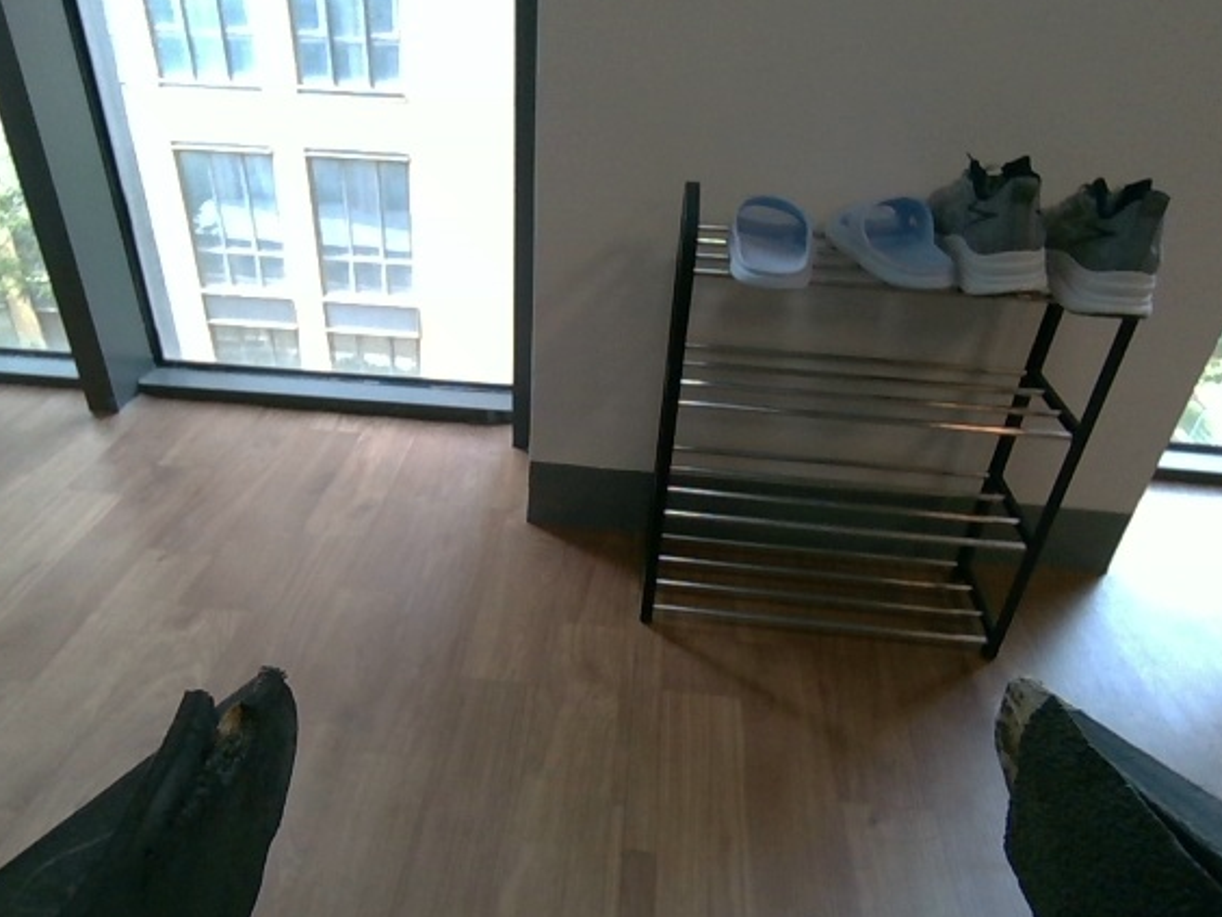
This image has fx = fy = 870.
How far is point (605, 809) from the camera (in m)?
0.868
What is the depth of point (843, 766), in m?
0.918
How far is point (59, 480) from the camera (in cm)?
135.6
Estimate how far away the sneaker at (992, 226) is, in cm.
81.1
